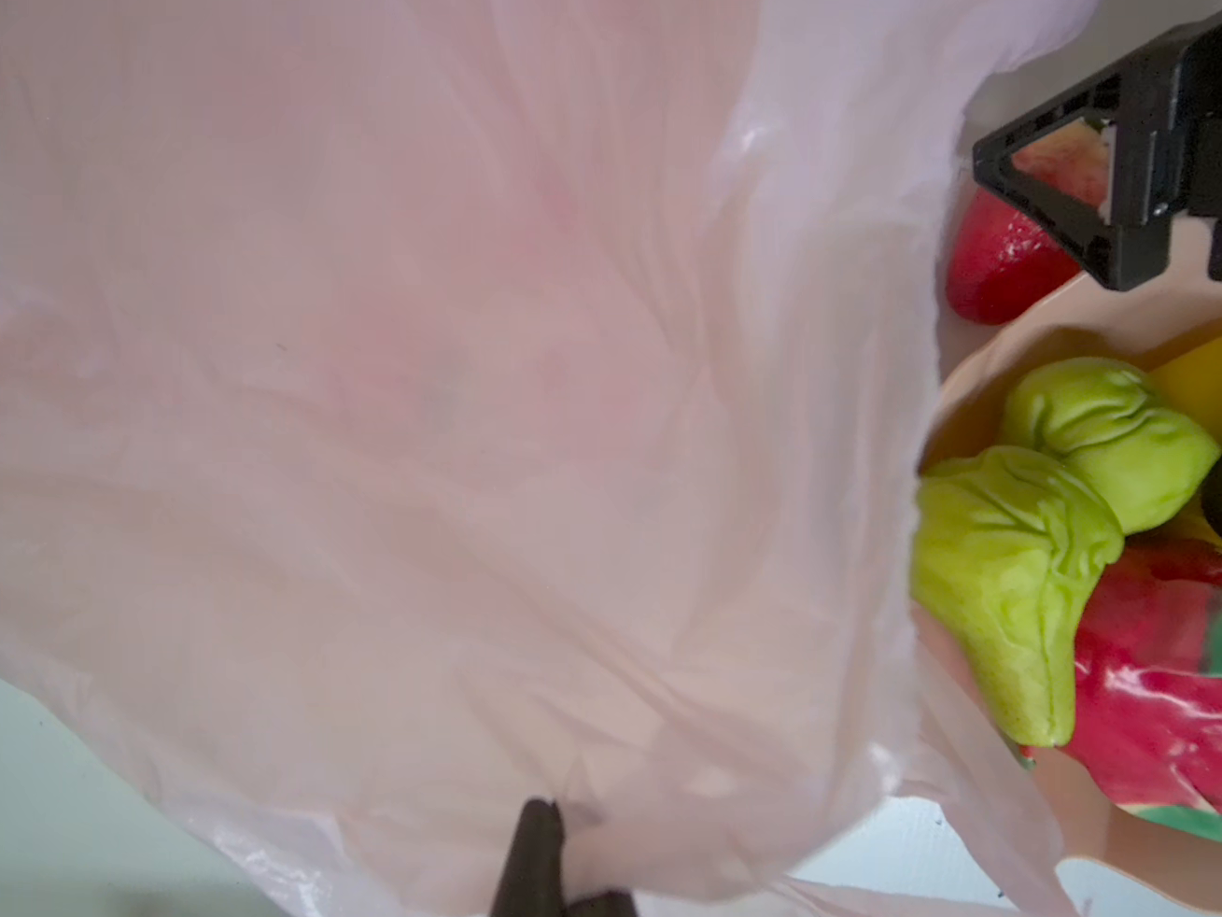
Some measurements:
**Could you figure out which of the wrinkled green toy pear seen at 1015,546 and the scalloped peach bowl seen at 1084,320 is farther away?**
The scalloped peach bowl is farther.

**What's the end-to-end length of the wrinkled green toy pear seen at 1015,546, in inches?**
Around 2.9 inches, longest side.

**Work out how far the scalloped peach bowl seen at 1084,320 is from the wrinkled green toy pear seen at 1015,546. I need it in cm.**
My estimate is 11.2 centimeters.

